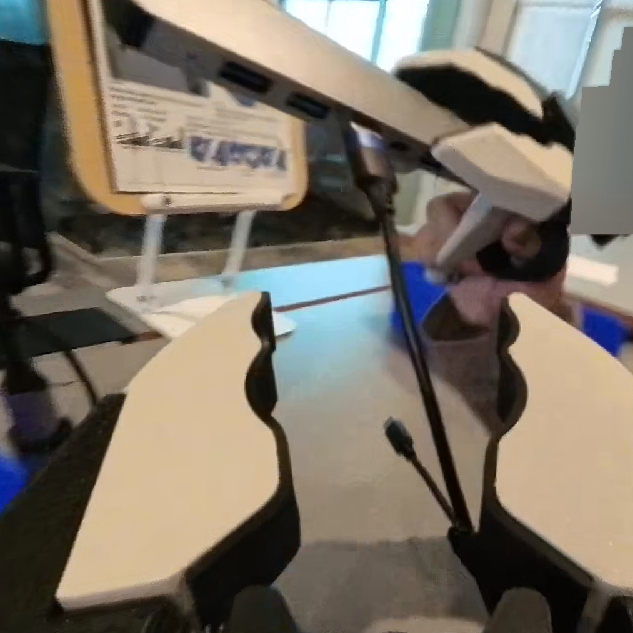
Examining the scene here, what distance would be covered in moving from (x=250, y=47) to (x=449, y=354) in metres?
0.455

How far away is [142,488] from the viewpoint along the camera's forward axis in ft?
0.249

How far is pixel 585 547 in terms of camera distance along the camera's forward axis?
0.059 meters

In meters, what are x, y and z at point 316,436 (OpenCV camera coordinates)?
(0.004, 0.119, 0.496)

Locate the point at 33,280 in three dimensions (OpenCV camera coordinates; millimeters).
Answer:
(-797, -98, 1609)

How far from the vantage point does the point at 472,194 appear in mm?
245

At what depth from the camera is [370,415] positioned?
54.4 centimetres

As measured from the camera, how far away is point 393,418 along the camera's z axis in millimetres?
533

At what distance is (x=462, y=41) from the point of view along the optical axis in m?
4.226

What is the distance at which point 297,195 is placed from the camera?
0.784m

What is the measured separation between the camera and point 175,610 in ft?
0.205

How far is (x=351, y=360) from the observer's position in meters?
0.661

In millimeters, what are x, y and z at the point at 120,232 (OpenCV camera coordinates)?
(-1162, -508, 3351)
